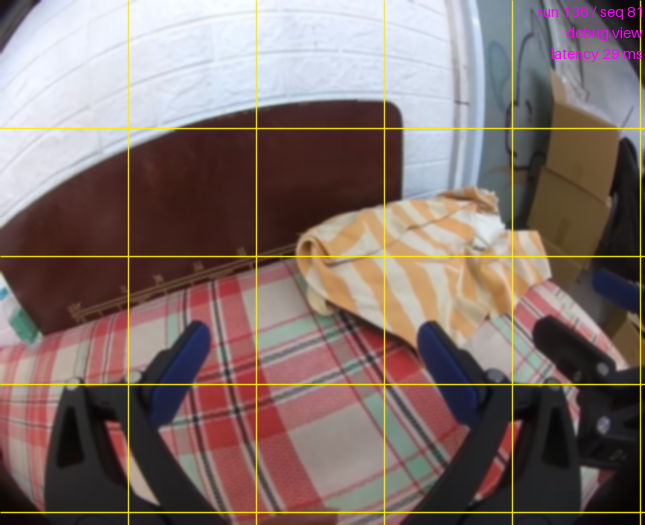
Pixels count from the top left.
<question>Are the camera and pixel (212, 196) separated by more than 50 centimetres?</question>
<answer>No.</answer>
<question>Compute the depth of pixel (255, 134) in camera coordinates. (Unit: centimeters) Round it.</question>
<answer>32</answer>
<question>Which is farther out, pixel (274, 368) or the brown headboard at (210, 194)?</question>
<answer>brown headboard at (210, 194)</answer>
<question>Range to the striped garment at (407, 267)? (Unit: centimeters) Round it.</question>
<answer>29</answer>
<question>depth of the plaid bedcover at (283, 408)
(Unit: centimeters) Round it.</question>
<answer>23</answer>
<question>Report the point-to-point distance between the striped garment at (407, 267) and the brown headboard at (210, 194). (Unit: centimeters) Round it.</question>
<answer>29</answer>
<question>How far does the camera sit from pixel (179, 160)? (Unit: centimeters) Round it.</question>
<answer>30</answer>
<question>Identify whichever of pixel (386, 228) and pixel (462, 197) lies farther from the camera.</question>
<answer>pixel (462, 197)</answer>
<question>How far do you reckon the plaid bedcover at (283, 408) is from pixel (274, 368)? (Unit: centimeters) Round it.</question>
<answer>5</answer>
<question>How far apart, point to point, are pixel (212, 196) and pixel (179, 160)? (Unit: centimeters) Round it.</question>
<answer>8</answer>
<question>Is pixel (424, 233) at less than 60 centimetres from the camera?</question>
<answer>Yes.</answer>
